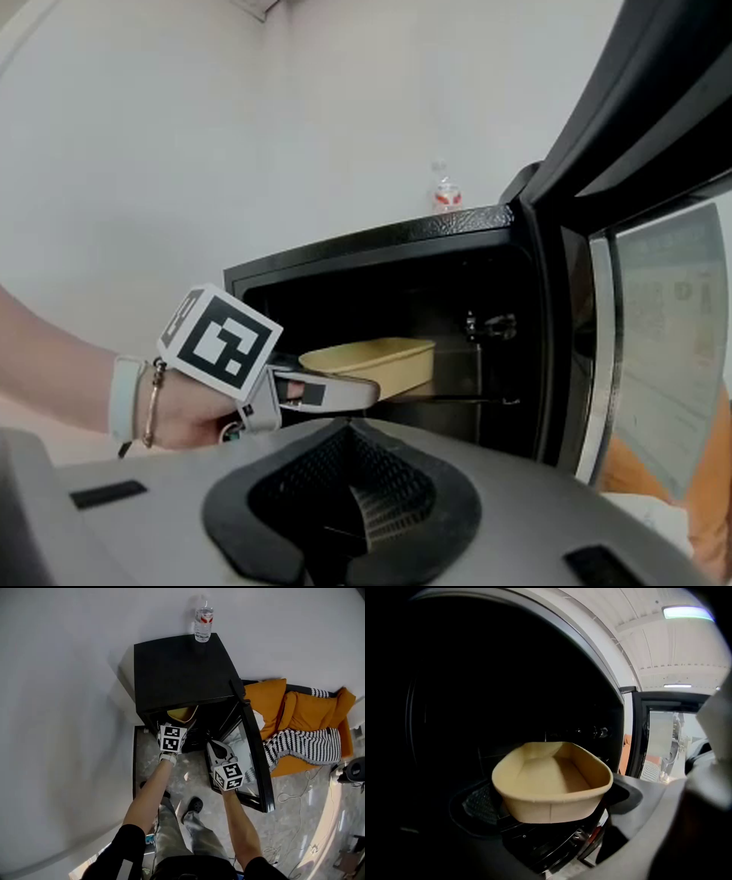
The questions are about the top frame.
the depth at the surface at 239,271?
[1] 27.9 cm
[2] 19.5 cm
1
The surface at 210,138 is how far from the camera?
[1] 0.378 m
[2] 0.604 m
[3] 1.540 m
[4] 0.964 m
2
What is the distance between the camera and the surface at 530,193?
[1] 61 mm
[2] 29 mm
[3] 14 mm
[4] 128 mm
4
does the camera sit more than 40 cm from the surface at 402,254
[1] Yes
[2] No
2
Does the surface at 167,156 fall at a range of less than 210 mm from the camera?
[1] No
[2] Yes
1
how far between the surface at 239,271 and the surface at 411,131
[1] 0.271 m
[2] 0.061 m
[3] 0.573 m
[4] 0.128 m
3
